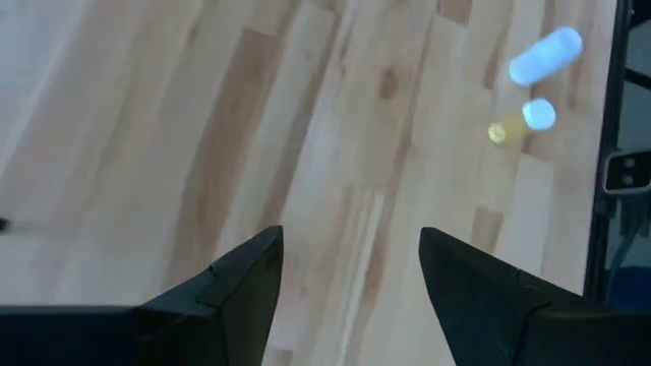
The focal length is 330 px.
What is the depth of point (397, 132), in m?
0.327
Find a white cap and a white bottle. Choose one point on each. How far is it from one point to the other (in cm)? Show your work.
White cap: pixel (539, 112), depth ≈ 28.6 cm
White bottle: pixel (556, 51), depth ≈ 31.1 cm
Gap across the image ≈ 7.2 cm
Depth gap = 31.1 - 28.6 = 2.5 cm
Distance = √(gap across the image² + depth gap²) = √(7.2² + 2.5²) = 7.6 cm
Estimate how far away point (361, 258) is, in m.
0.302
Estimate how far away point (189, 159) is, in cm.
28.9
